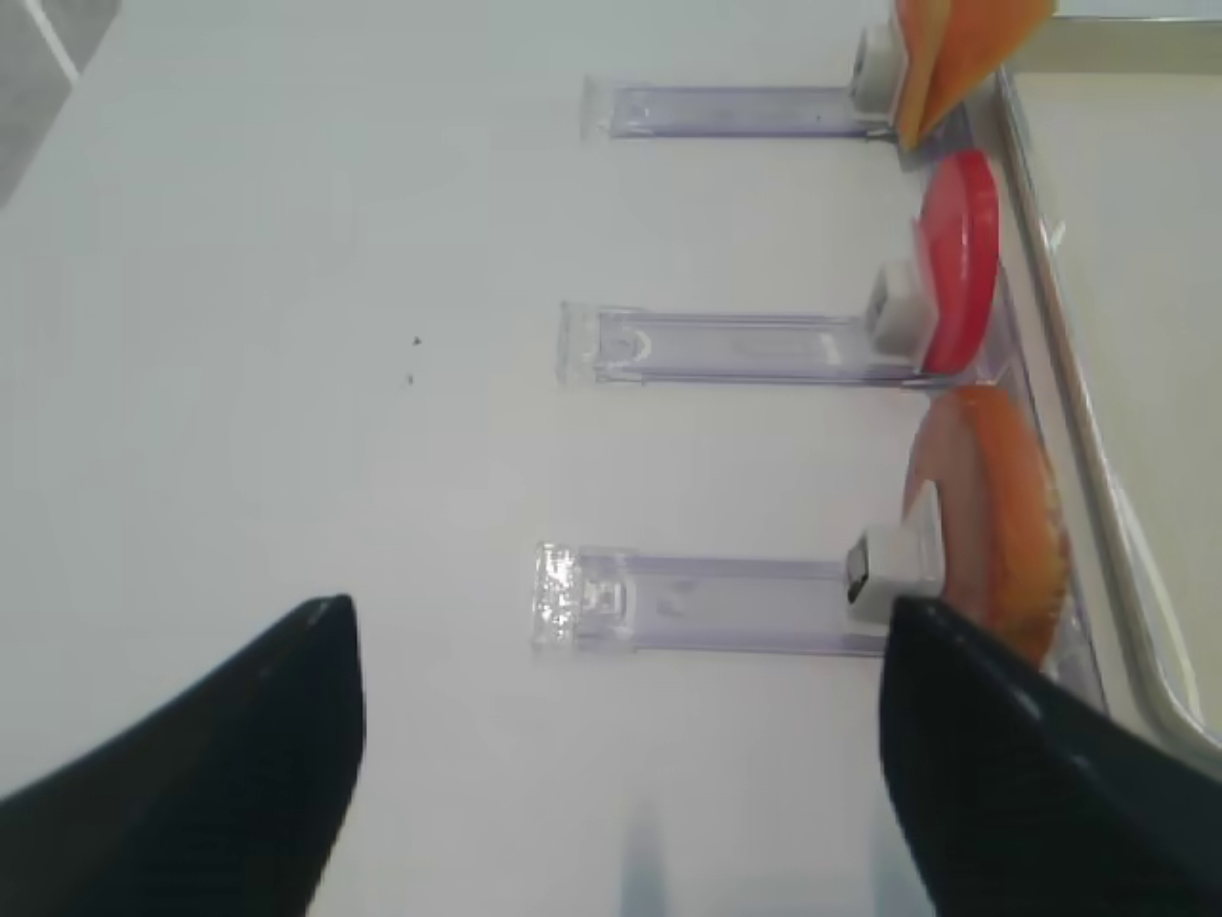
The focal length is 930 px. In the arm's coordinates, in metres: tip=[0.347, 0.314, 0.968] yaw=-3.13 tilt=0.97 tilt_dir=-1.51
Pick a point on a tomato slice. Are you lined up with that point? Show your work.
Tomato slice: at (959, 258)
Where the gripper would land, going straight down: (656, 874)
Offset right in the picture: about 0.112 m
Offset up in the picture: about 0.183 m
Picture right, in the arm's axes = (cos(yaw), sin(yaw)) = (cos(-3.13), sin(-3.13)) = (-1.000, -0.012)
Picture up, in the arm's axes = (-sin(yaw), cos(yaw)) = (0.012, -1.000)
Move = offset right * picture right + offset up * picture up = 0.112 * (-1.000, -0.012) + 0.183 * (0.012, -1.000) = (-0.110, -0.184) m
Target = tip + move = (0.347, 0.314) + (-0.110, -0.184) = (0.237, 0.130) m
Distance to move = sqrt((-0.110)^2 + (-0.184)^2) = 0.214 m
Lined up (within 0.02 m)? 0.214 >= 0.02, so no
